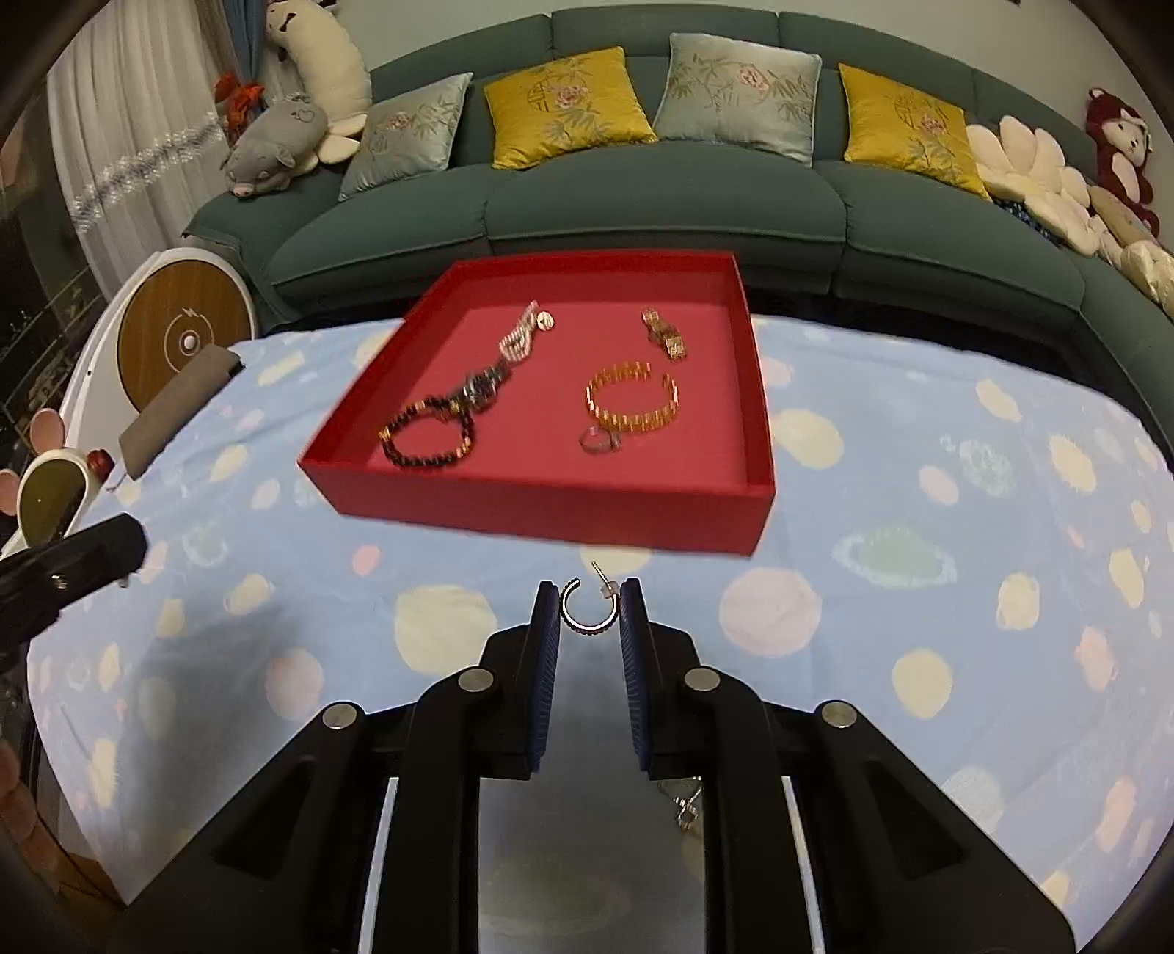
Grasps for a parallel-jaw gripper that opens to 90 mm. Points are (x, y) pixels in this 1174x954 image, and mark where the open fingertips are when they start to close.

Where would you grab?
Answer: [[642, 342], [688, 332]]

